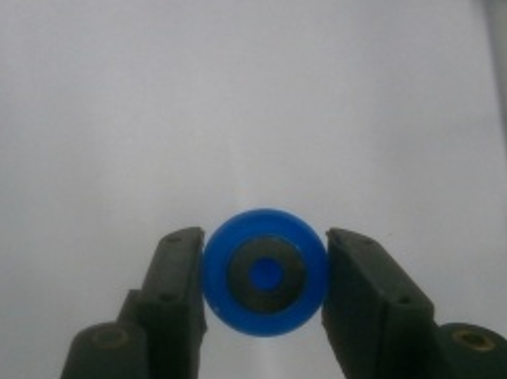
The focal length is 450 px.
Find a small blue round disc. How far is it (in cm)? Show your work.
Location: (268, 225)
Endpoints: (264, 209), (264, 336)
Span in pixels = 336 - 209 = 127 px
True span ≈ 2.5 cm
Distance = focal length * true span / span in pixels = 450 * 2.5 / 127 = 8.9 cm
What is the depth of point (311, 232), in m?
0.09
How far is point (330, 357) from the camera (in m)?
0.15
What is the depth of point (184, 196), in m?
0.15
